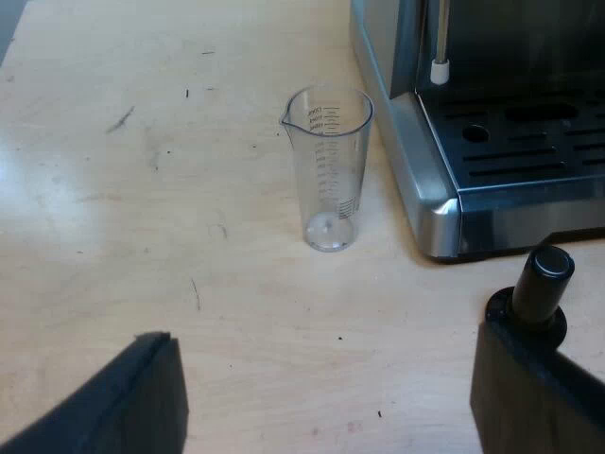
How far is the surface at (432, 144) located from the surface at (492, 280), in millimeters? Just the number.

105

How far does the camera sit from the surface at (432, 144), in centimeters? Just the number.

41.0

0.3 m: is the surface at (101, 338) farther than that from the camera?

yes

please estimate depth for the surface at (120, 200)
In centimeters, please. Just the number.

45.7

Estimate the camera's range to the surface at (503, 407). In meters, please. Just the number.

0.102

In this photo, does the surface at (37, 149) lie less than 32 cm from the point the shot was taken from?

no

